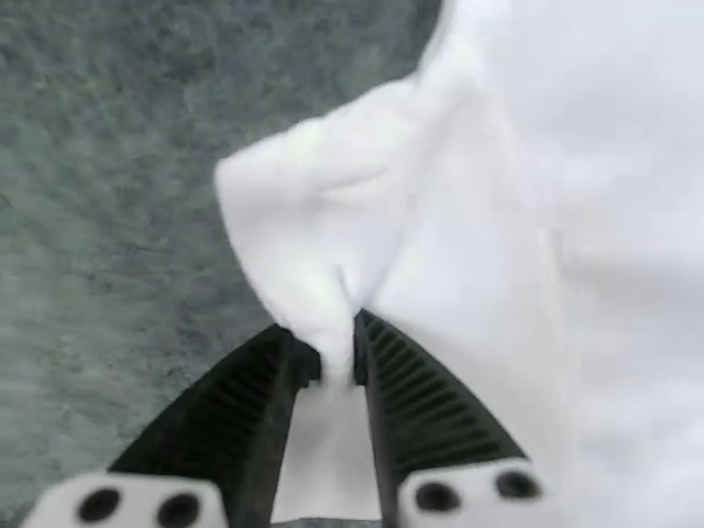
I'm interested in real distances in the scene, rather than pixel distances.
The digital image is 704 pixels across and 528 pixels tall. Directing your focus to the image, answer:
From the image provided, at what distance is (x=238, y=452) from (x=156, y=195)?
0.181ft

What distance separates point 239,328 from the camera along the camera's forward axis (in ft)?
0.40

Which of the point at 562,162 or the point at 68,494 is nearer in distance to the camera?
the point at 68,494

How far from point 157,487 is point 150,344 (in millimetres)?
55

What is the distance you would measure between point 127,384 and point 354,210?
0.245ft

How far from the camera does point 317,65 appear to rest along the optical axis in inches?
3.73

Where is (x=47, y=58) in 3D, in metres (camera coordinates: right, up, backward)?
(-0.056, 0.037, -0.094)

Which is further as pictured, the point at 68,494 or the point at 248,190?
the point at 248,190

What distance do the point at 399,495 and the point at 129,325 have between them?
0.08 metres

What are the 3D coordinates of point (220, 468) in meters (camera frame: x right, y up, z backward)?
(-0.021, -0.034, -0.082)

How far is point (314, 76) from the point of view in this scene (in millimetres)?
96

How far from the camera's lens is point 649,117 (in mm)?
102

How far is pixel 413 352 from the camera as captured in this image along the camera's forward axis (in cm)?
11.0

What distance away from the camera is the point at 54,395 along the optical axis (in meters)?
0.13

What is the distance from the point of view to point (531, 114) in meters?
0.10

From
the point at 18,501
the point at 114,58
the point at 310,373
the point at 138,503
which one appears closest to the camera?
the point at 138,503

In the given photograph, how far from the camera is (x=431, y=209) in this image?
0.361ft

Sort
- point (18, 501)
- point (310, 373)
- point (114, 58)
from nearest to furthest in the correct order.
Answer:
point (114, 58) < point (310, 373) < point (18, 501)

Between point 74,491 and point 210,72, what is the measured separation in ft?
0.24

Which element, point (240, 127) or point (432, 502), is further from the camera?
point (240, 127)

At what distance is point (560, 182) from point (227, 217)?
0.07 meters

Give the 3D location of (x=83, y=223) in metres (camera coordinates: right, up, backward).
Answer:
(-0.057, 0.007, -0.109)

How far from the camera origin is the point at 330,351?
12.3cm
